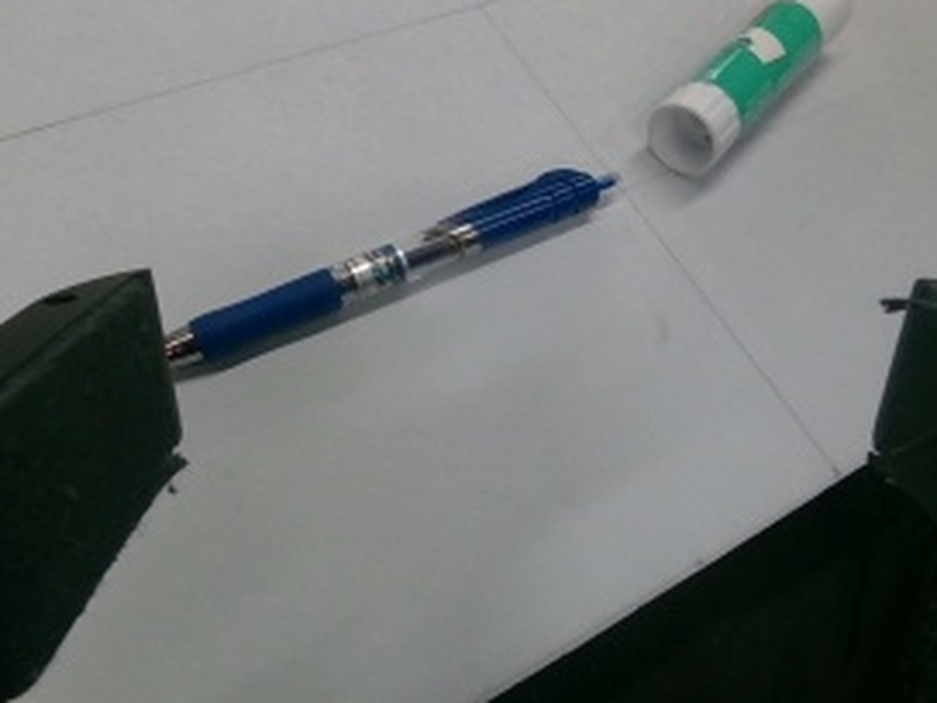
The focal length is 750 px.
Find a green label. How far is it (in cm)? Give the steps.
Position in the image: (763, 60)
Endpoints: (744, 36), (788, 80)
Span in the image = √((788 − 744)² + (80 − 36)²) = 62 px
True span ≈ 2.0 cm
Depth = focal length × true span ÷ span in the image = 750 × 2.0 ÷ 62 = 24.2 cm
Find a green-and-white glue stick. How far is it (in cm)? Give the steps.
Position in the image: (714, 105)
Endpoints: (729, 45), (777, 94)
Span in the image = √((777 − 729)² + (94 − 45)²) = 69 px
True span ≈ 2.2 cm
Depth = focal length × true span ÷ span in the image = 750 × 2.2 ÷ 69 = 23.9 cm
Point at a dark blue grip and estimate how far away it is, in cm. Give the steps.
Position in the image: (246, 325)
Endpoints: (198, 342), (340, 287)
Span in the image = √((340 − 198)² + (342 − 287)²) = 152 px
True span ≈ 3.8 cm
Depth = focal length × true span ÷ span in the image = 750 × 3.8 ÷ 152 = 18.8 cm
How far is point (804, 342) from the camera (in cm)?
22.1
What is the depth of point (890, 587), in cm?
23.2
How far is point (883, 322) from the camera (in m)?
0.229
